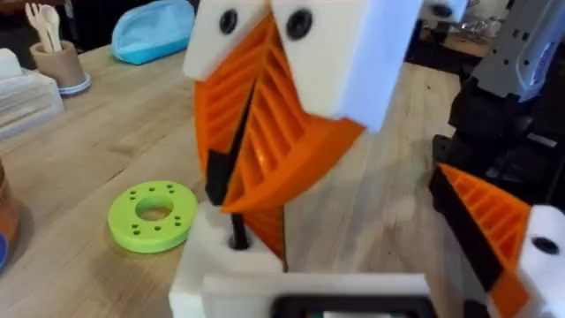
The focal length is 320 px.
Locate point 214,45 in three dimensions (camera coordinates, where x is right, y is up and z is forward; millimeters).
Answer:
(-32, 57, 157)

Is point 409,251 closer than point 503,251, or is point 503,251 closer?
point 503,251

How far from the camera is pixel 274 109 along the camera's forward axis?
0.136m

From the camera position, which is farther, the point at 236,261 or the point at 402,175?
the point at 402,175

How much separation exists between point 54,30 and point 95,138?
207 millimetres

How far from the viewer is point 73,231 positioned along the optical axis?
0.322 meters

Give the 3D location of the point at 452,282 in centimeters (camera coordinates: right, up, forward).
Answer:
(18.1, -12.6, 33.7)

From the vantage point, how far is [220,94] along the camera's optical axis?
16.3 cm

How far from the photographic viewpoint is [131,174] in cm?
39.8

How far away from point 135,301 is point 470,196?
0.270 m

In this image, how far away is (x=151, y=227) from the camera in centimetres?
31.5

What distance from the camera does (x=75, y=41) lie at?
2401mm

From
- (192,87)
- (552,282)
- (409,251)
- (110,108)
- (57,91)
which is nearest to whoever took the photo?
(552,282)

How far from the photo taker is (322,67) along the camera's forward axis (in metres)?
0.113

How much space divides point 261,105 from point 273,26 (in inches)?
1.35

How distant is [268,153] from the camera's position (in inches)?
5.45

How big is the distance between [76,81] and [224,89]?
476 mm
